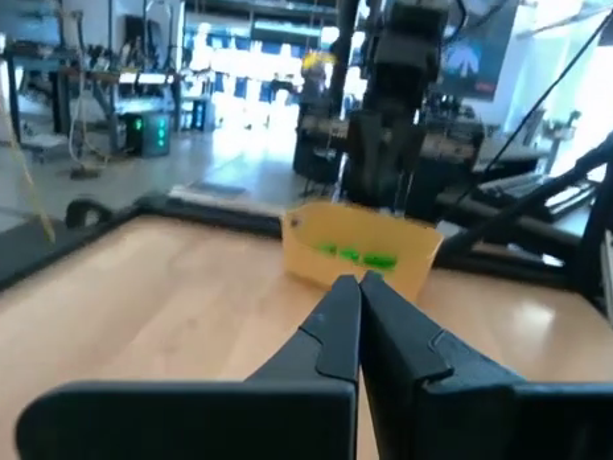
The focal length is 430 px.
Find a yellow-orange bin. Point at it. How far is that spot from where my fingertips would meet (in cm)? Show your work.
Where the fingertips would meet: pixel (353, 301), depth ≈ 11.0 cm
Yellow-orange bin: pixel (338, 224), depth ≈ 66.3 cm
Forward = object depth - fingertip depth = 66.3 - 11.0 = 55.3 cm
Right of the fingertips ≈ 2.8 cm
Down from the fingertips ≈ -2.2 cm
Straight-line distance = sqrt(forward^2 + right^2 + down^2) = sqrt(55.3^2 + 2.8^2 + (-2.2)^2) = 55.4 cm
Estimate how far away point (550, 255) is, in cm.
75.2
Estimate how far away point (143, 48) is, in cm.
464.3
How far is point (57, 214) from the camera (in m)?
2.899
